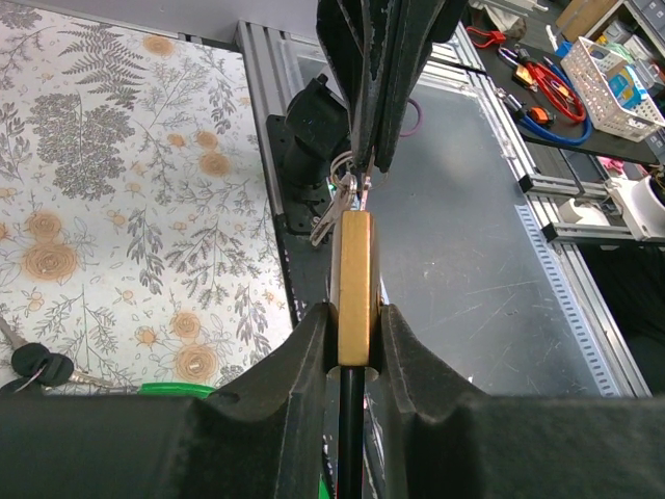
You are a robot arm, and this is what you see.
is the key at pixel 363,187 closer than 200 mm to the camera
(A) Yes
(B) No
A

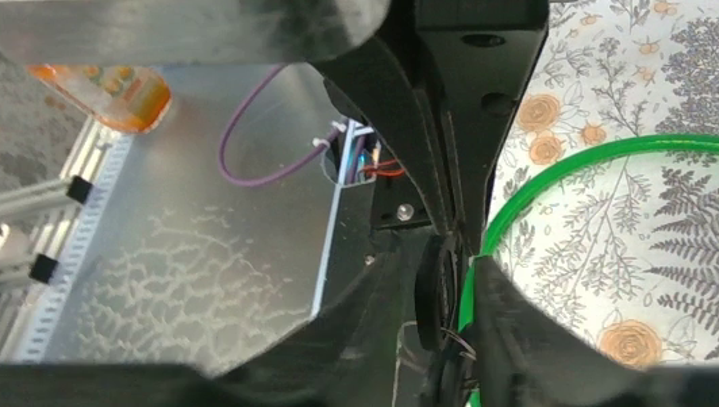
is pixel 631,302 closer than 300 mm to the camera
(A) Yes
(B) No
B

